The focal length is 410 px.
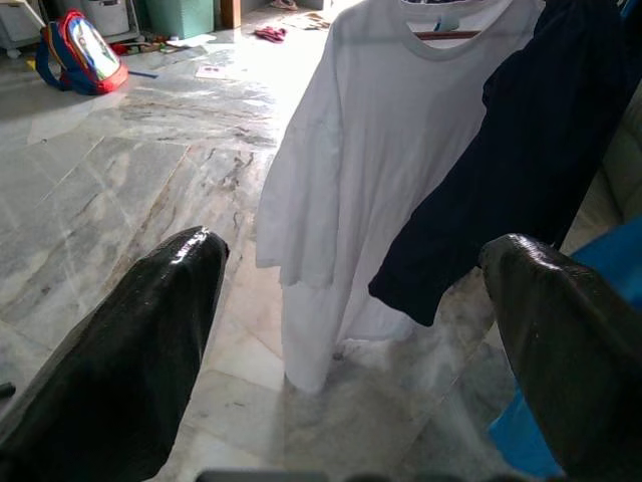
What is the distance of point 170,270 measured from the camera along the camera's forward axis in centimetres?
7.5

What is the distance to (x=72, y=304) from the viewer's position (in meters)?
0.98

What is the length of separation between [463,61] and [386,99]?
3.96 inches

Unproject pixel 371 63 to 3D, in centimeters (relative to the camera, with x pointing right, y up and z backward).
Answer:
(5.8, 19.1, -45.3)

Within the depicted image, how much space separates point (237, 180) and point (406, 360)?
0.81m

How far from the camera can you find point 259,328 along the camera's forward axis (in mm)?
984

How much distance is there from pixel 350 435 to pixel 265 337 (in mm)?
288

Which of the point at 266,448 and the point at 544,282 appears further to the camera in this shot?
the point at 266,448

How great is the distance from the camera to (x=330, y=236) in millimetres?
549

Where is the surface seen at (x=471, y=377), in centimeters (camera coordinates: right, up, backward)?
(36.3, -33.6, -96.7)

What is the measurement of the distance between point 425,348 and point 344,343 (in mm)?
203

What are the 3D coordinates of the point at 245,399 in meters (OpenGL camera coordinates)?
(-0.157, -0.345, -0.862)

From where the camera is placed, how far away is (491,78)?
1.442 feet

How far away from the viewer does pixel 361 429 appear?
848 mm

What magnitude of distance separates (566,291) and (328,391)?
0.89 meters

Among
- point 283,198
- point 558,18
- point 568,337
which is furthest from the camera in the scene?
point 283,198

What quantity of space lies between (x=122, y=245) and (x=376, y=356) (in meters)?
0.74

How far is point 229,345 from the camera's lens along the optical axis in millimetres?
943

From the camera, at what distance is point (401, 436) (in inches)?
33.33

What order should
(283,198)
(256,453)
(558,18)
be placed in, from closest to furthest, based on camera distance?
(558,18) < (283,198) < (256,453)

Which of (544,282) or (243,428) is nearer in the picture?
(544,282)

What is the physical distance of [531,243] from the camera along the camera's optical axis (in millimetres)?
88

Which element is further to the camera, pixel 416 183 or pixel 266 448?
pixel 266 448
